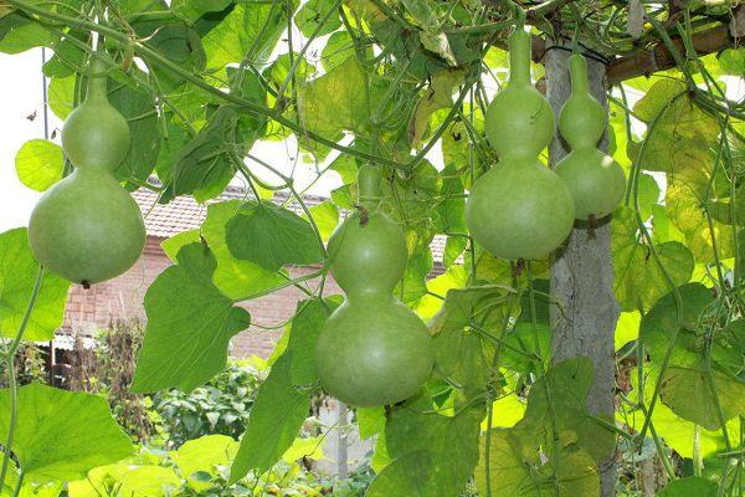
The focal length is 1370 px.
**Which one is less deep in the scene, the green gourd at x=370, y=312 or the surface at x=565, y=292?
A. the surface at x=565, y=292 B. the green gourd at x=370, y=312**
B

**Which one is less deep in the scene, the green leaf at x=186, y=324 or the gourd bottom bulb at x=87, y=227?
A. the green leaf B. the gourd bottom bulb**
B

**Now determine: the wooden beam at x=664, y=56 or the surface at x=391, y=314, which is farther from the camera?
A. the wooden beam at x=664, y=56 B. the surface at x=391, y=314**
A

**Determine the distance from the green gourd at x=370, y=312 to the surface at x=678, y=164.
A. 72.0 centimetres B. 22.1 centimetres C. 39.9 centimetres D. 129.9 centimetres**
A

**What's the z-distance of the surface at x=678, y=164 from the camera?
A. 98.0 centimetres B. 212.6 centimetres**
B

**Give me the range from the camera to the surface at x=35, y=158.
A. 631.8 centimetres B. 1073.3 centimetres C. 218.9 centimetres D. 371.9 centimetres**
C

